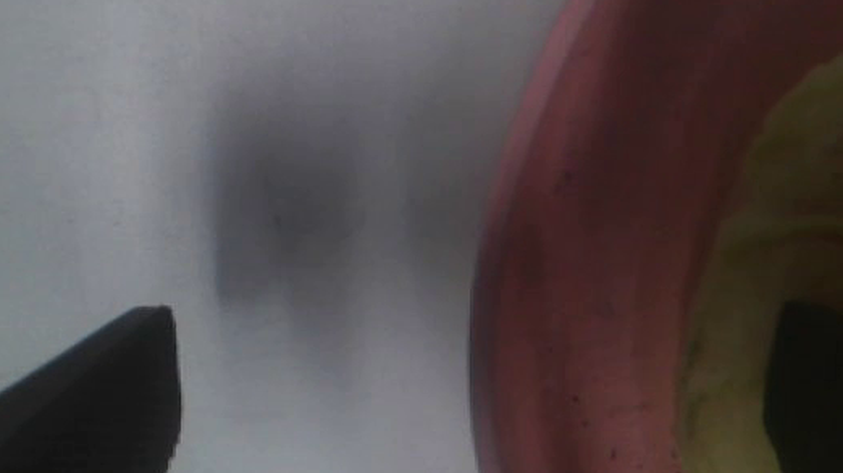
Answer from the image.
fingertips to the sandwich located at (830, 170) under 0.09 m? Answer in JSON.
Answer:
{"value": true}
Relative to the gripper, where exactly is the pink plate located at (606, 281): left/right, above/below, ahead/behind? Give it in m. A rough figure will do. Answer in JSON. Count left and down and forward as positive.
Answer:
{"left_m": -0.02, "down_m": -0.01, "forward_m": 0.01}
